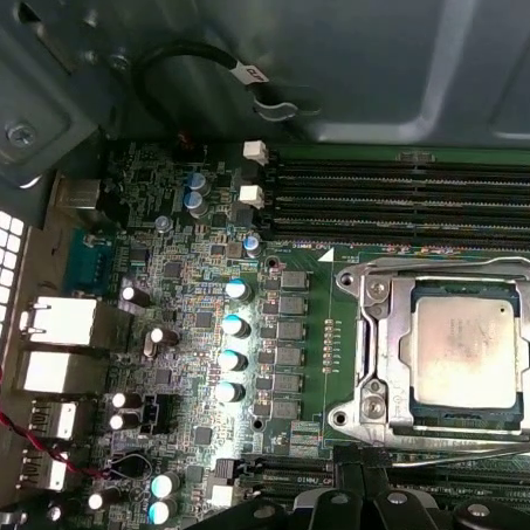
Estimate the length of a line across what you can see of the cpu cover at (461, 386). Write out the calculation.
Physical size ≈ 7.8 cm
Opposite edges: (460, 261), (462, 461)
Size in pixels = sqrt((462 - 460)^2 + (461 - 261)^2) = 200 px
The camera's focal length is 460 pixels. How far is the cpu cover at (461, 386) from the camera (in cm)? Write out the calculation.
Depth = focal length * physical size / size in pixels = 460 * 7.8 / 200 = 17.9 cm
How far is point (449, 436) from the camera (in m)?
0.18
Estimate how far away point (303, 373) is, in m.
0.19
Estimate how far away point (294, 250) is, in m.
0.20
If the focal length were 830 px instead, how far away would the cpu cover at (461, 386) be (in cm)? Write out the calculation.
Depth = focal length * physical size / size in pixels = 830 * 7.8 / 200 = 32.4 cm
